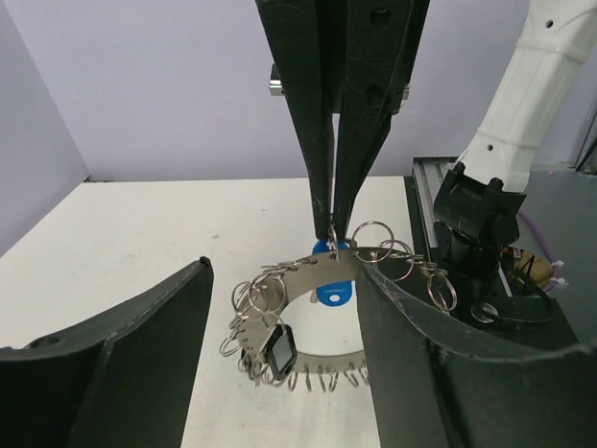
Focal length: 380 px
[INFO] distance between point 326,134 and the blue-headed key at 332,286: 3.2 in
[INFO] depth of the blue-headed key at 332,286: 8.1 in
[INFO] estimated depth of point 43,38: 27.9 in
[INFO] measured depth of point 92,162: 34.2 in
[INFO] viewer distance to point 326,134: 6.9 in
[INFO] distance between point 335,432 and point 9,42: 33.3 in
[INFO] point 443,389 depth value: 2.4 in
